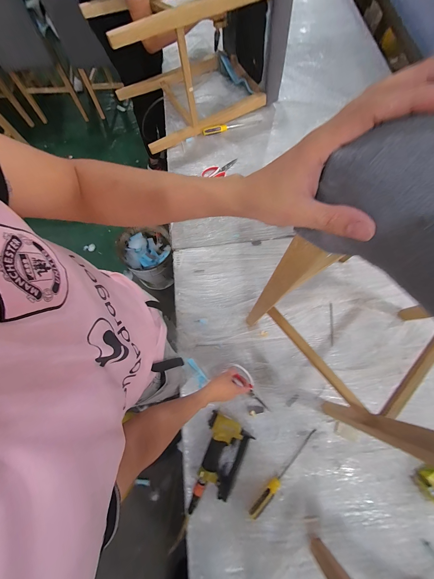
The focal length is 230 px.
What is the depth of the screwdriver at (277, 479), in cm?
65.6
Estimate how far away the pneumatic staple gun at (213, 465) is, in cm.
65.4
